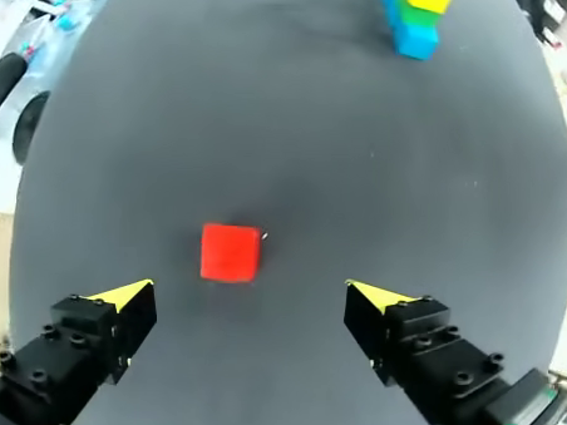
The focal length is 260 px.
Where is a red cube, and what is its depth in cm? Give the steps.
Position in the image: (231, 251)
Endpoints: (201, 252), (259, 255)
Apparent size = sqrt((259 - 201)^2 + (255 - 252)^2) = 58 px
Real size: about 3.4 cm
Depth = focal length * real size / apparent size = 260 * 3.4 / 58 = 15.2 cm
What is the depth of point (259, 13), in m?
0.216
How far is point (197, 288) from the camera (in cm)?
17.4
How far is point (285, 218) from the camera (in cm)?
17.6
